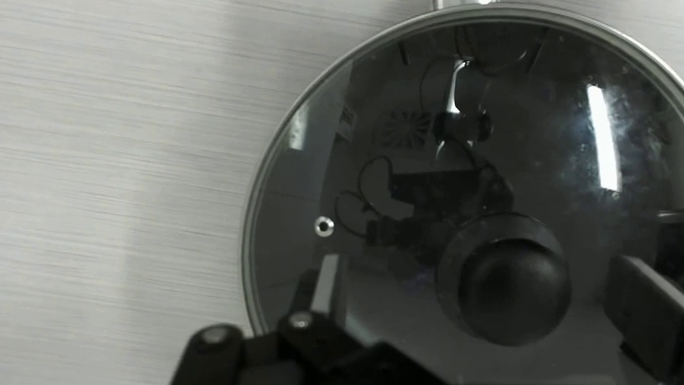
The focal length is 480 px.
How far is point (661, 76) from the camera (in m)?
0.218
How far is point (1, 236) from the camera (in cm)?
35.5
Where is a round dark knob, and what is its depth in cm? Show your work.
Location: (515, 286)
Edge pixels: (458, 292), (570, 292)
Apparent size = 570 − 458 = 112 px
Physical size ≈ 4.3 cm
Depth = focal length × physical size ÷ apparent size = 480 × 4.3 ÷ 112 = 18.4 cm
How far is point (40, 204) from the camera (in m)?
0.350
